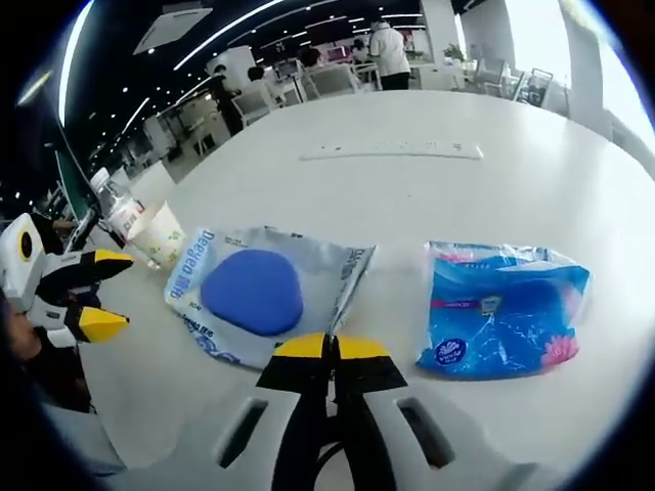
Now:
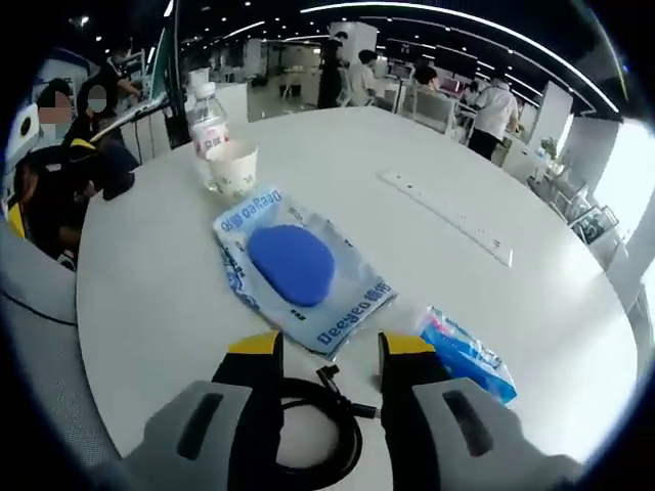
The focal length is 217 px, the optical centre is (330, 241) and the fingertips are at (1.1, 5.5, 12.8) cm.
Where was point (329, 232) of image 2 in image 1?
[272, 237]
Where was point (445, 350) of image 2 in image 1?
[477, 278]
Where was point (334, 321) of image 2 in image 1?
[324, 326]
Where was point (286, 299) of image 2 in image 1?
[263, 334]
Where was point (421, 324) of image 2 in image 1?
[429, 267]
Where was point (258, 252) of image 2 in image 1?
[214, 301]
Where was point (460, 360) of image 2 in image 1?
[504, 277]
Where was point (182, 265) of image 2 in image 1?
[159, 355]
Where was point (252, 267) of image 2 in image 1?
[216, 320]
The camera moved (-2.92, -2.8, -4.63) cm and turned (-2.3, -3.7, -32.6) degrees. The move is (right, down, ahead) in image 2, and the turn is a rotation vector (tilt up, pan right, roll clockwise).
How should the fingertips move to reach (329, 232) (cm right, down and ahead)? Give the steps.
In image 1: (272, 237)
Lens distortion: small
With the camera's turn undone = (272, 237) rotated by (2.3, 3.7, 32.6) degrees = (299, 202)
Disparity in x = 299 - 329 = -30 px
Pixels from centre = 299 - 330 = -31 px
Depth = (focal length * move right - pixels from centre * move ahead) / disparity = (217 * (-2.92) - (-31) * (-4.63)) / (-30) = (-633.64 - 143.53) / (-30) = -777.17 / (-30) = 25.9 cm
Right of the camera = (x - centre x) * depth / focal length = (329 - 330) * 25.9 / 217 = -0.1 cm
Down from the camera = (y - centre y) * depth / focal length = (232 - 241) * 25.9 / 217 = -1.1 cm
From the fingertips = (right, down, depth) - fingertips = (-0.1, -1.1, 25.9) - (1.1, 5.5, 12.8) = (-1.2, -6.6, 13.1) cm
Between the fingers? no
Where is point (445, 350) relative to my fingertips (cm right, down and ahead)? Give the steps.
In image 1: (477, 278)
Lens distortion: too large to triangulate
Depth ~ 14.1 cm
Right of the camera ~ 9.3 cm
Down from the camera ~ 8.8 cm
From the fingertips = (right, down, depth) - fingertips = (9.3, 8.8, 14.1) - (1.1, 5.5, 12.8) = (8.2, 3.3, 1.3) cm
Between the fingers? no
